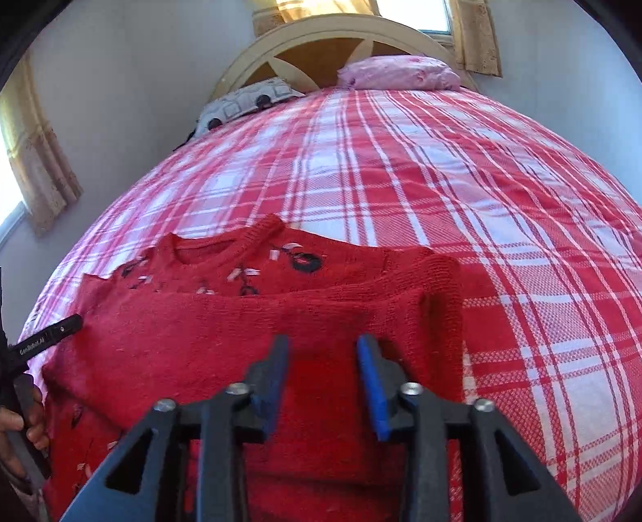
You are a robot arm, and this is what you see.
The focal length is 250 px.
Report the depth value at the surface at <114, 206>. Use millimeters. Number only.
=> 586
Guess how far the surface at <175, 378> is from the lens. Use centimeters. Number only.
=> 12.0
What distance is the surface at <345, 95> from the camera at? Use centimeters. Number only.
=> 85.6
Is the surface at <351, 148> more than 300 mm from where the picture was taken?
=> yes
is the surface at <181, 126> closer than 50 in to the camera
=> no
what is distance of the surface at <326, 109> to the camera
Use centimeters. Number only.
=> 68.7
